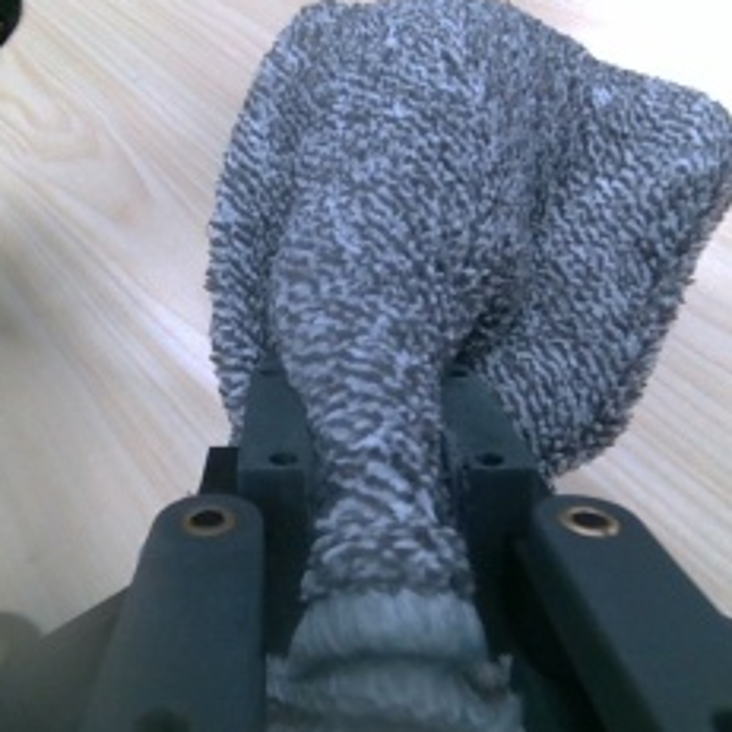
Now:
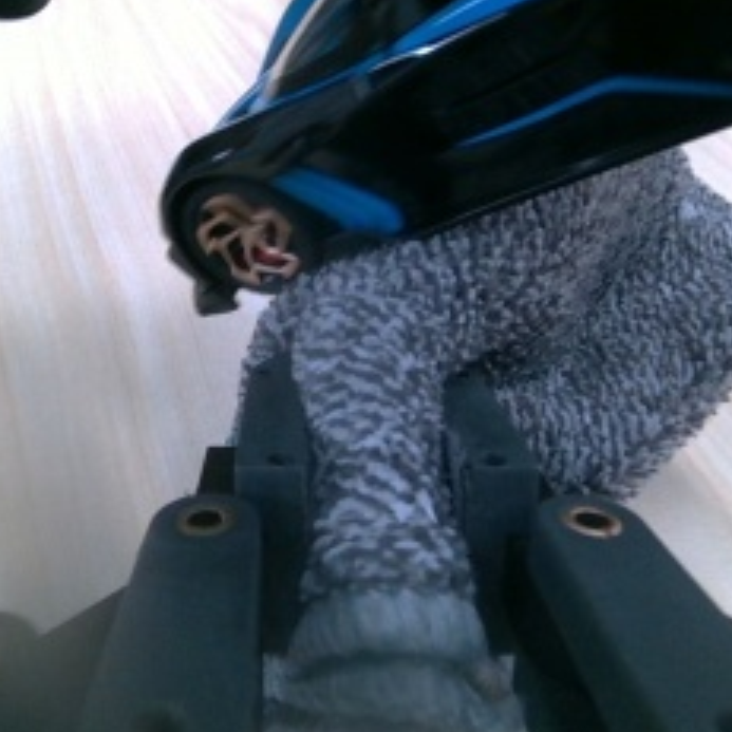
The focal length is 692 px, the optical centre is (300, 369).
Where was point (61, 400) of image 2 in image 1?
out of view
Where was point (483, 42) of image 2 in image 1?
moved
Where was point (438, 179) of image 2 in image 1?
moved
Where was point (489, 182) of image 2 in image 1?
moved
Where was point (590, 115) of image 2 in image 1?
moved
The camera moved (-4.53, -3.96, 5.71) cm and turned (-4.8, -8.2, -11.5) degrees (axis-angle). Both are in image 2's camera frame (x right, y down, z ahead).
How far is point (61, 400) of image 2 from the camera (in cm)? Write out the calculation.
Same point in image 1: out of view, so can't triangulate
Depth ≈ 20.4 cm
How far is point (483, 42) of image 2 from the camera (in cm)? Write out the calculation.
Same point in image 1: it moved, so can't triangulate
Depth ≈ 7.7 cm
